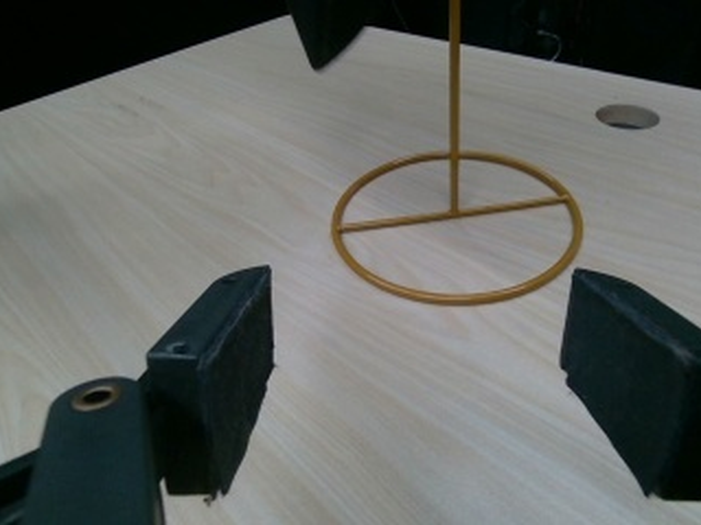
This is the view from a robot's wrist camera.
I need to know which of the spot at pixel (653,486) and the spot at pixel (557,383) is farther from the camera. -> The spot at pixel (557,383).
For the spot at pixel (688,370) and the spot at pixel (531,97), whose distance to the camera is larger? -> The spot at pixel (531,97).
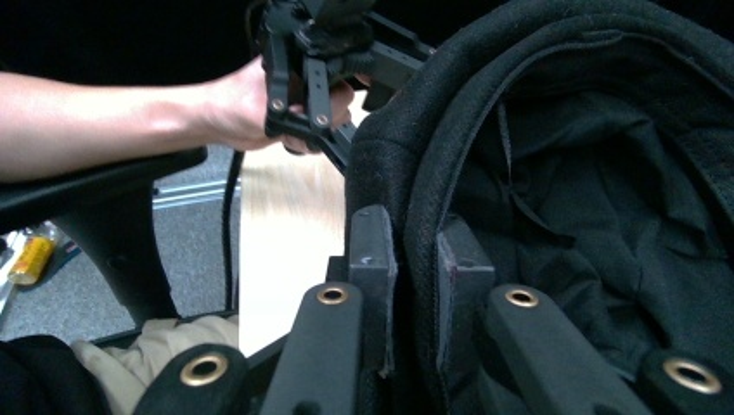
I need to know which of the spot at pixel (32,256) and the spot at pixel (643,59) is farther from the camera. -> The spot at pixel (32,256).
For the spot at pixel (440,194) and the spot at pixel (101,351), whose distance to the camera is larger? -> The spot at pixel (101,351).
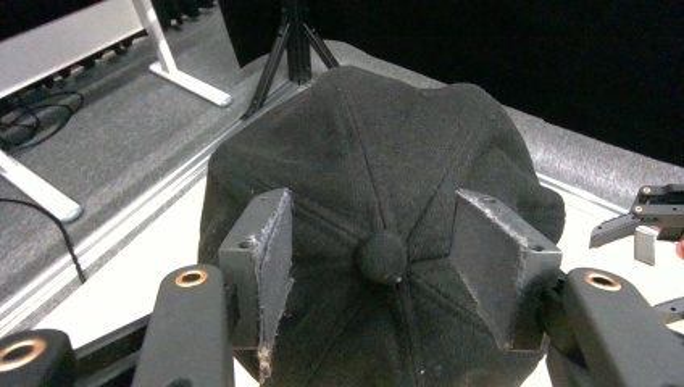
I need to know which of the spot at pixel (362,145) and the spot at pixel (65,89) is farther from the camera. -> The spot at pixel (65,89).
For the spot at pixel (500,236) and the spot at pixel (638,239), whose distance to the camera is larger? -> The spot at pixel (638,239).
